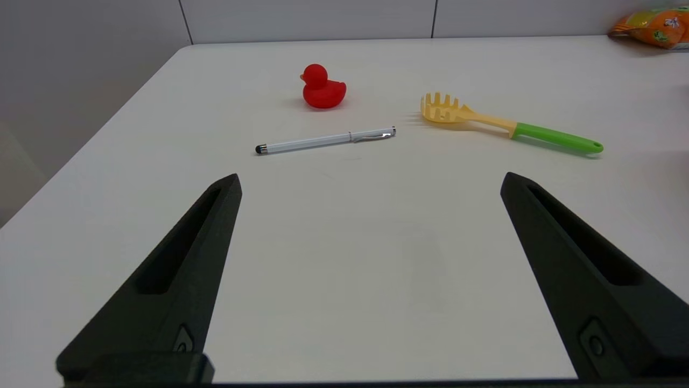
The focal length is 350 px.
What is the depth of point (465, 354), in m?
0.187
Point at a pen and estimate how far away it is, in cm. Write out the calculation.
Pixel: (326, 140)
Endpoints: (255, 151), (395, 132)
Size in the image = sqrt((395 - 255)^2 + (151 - 132)^2) = 141 px
Real size ≈ 14.1 cm
Distance from the camera = focal length * real size / size in the image = 350 * 14.1 / 141 = 35.0 cm
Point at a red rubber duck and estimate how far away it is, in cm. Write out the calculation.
Pixel: (322, 89)
Endpoints: (301, 75), (339, 103)
Size in the image = sqrt((339 - 301)^2 + (103 - 75)^2) = 47 px
Real size ≈ 5.2 cm
Distance from the camera = focal length * real size / size in the image = 350 * 5.2 / 47 = 38.7 cm
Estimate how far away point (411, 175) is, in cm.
30.6
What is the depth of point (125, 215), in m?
0.274
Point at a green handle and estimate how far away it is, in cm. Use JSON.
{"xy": [553, 137], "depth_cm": 32.6}
